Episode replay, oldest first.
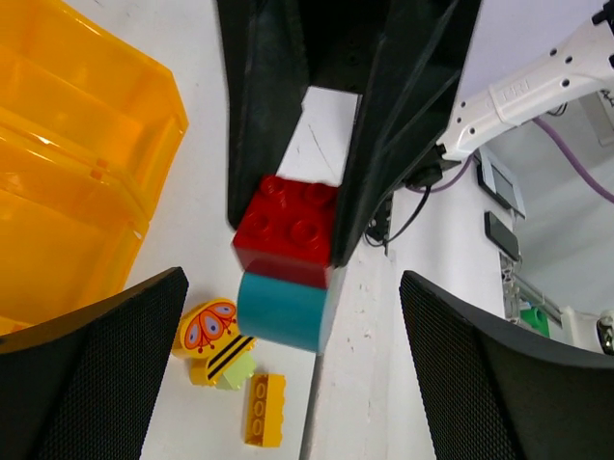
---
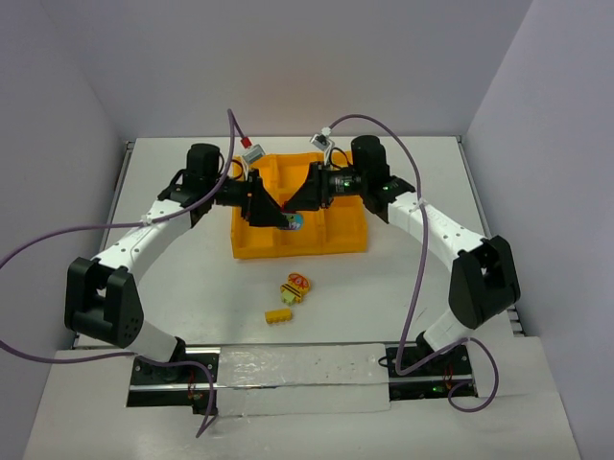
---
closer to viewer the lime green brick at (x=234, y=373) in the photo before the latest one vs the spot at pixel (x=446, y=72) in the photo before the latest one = The spot at pixel (x=446, y=72) in the photo before the latest one.
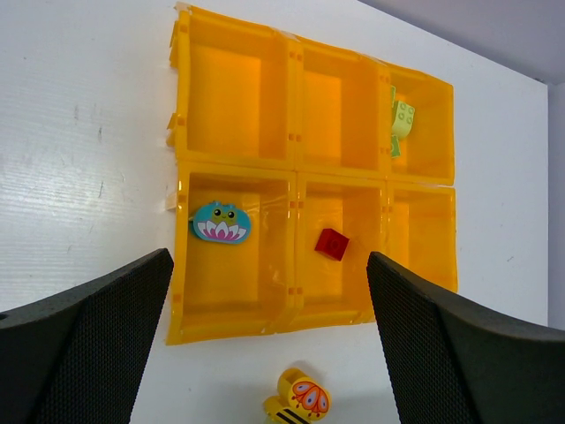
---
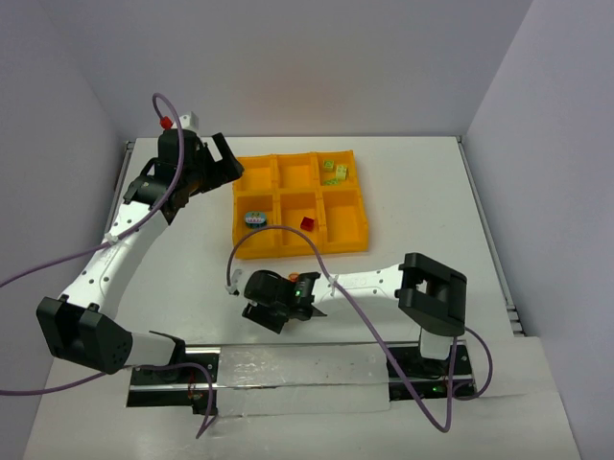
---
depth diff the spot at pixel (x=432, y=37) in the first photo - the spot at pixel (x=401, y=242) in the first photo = -54.0 cm.
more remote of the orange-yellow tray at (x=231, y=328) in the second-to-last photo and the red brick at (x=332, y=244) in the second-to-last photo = The red brick.
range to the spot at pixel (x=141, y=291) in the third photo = 11.9 cm.
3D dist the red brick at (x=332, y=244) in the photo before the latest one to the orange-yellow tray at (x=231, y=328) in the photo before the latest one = 16.2 cm.
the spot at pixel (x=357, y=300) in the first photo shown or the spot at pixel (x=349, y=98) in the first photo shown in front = The spot at pixel (x=357, y=300) in the first photo shown.
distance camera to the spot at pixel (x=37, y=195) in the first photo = 28.5 cm.
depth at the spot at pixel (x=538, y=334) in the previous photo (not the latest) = 6.6 cm.
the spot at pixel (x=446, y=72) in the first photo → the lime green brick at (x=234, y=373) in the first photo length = 30.1 cm.
